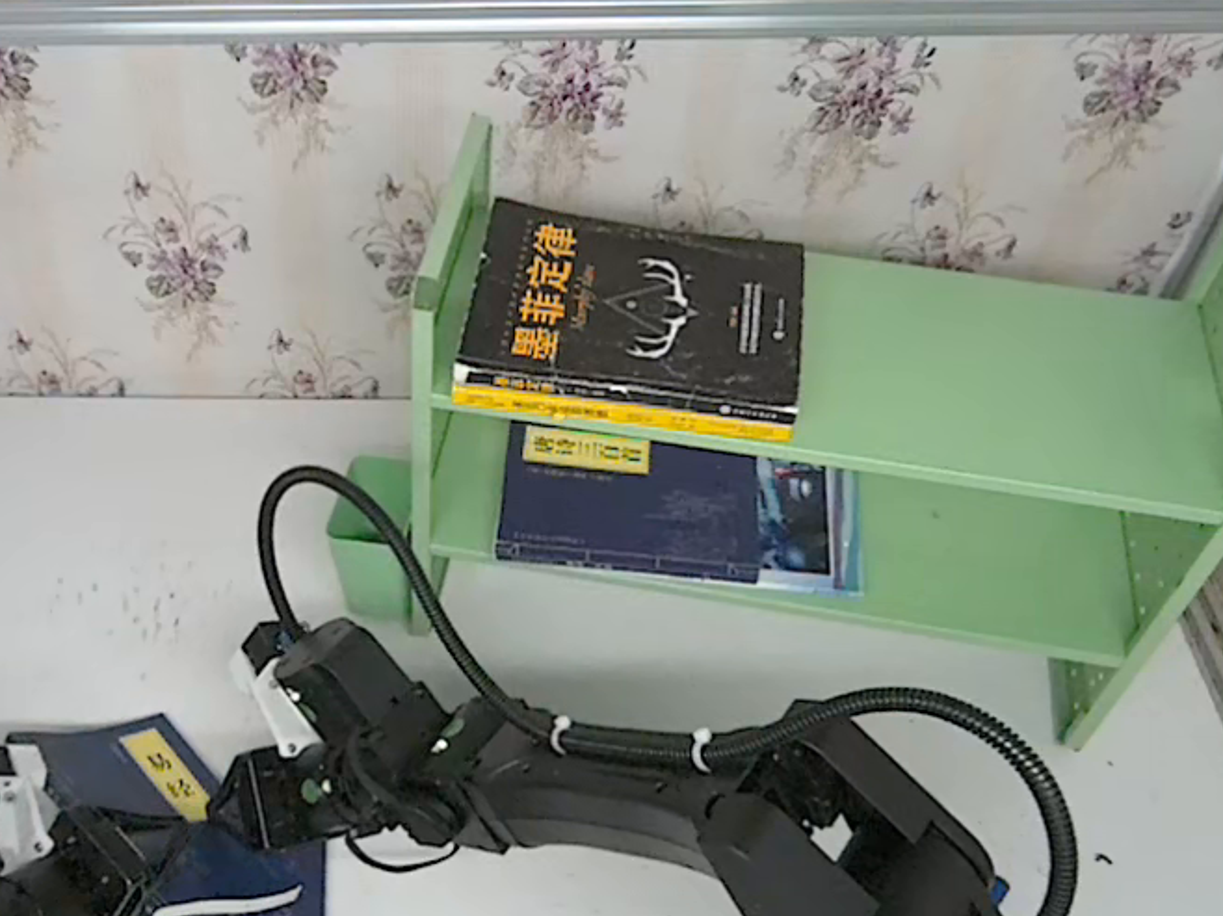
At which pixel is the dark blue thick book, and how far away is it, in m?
(657, 504), 0.977 m
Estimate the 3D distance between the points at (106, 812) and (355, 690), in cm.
18.1
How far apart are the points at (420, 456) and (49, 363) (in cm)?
50.4
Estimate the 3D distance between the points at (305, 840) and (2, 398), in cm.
59.9
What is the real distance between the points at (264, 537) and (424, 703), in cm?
14.7
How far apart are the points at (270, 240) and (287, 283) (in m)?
0.040
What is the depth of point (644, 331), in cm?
86.0
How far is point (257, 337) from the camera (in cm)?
123.9
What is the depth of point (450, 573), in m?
1.109
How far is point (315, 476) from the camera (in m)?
0.790
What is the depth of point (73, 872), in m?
0.788
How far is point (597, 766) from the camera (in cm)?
67.0
